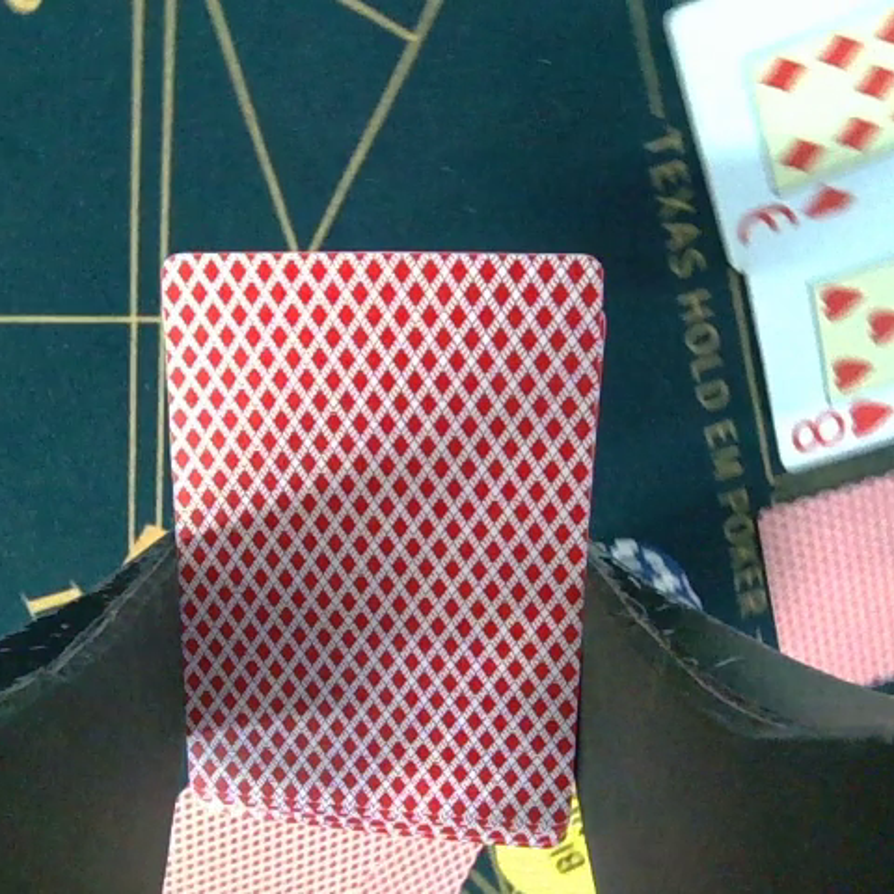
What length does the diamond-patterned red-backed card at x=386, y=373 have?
~9.2 cm
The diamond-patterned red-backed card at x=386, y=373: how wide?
~6.1 cm
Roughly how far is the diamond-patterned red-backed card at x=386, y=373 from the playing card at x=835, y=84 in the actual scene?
~14.9 cm
